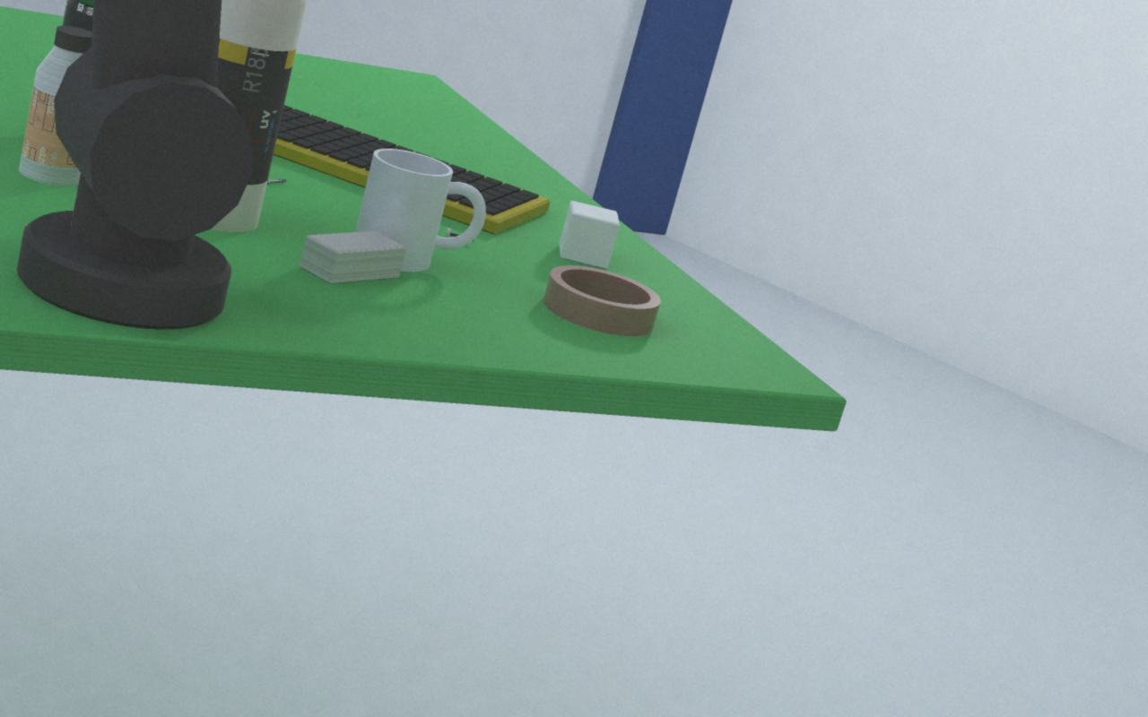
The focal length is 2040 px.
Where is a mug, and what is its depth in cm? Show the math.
Position in the image: (414, 204)
Edges: (409, 270), (435, 159)
Size in pixels = sqrt((435 - 409)^2 + (270 - 159)^2) = 114 px
Physical size: about 9.8 cm
Distance from the camera = focal length * physical size / size in pixels = 2040 * 9.8 / 114 = 175.4 cm
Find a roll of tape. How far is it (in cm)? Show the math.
Position in the image: (597, 314)
Edges: (547, 285), (656, 316)
Size in pixels = sqrt((656 - 547)^2 + (316 - 285)^2) = 113 px
Physical size: about 9.1 cm
Distance from the camera = focal length * physical size / size in pixels = 2040 * 9.1 / 113 = 164.3 cm
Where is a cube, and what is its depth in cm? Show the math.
Position in the image: (588, 235)
Edges: (563, 228), (615, 241)
Size in pixels = sqrt((615 - 563)^2 + (241 - 228)^2) = 54 px
Physical size: about 4.6 cm
Distance from the camera = focal length * physical size / size in pixels = 2040 * 4.6 / 54 = 173.8 cm
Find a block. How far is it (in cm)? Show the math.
Position in the image: (352, 256)
Edges: (300, 260), (404, 254)
Size in pixels = sqrt((404 - 300)^2 + (260 - 254)^2) = 104 px
Physical size: about 8.4 cm
Distance from the camera = focal length * physical size / size in pixels = 2040 * 8.4 / 104 = 164.8 cm
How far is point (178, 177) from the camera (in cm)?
134.8
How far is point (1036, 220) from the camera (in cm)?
447.0
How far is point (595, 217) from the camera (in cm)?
178.5
